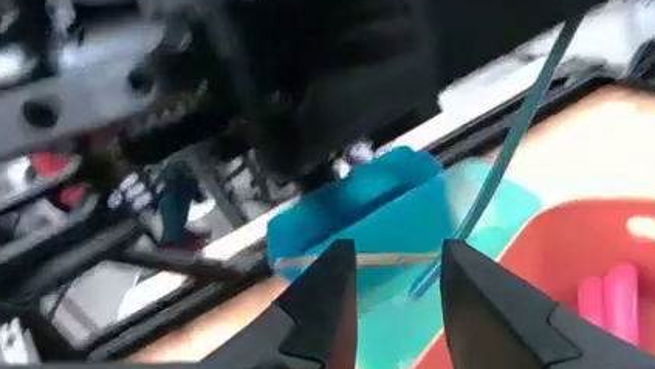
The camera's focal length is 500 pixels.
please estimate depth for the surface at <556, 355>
Its depth is about 6.0 centimetres.
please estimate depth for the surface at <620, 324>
Its depth is about 28.0 centimetres.
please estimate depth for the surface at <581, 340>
Its depth is about 6.2 centimetres.
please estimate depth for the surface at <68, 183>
Its depth is about 10.2 centimetres.
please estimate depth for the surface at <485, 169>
Its depth is about 44.7 centimetres.
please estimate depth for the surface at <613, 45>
Its depth is about 287.6 centimetres.
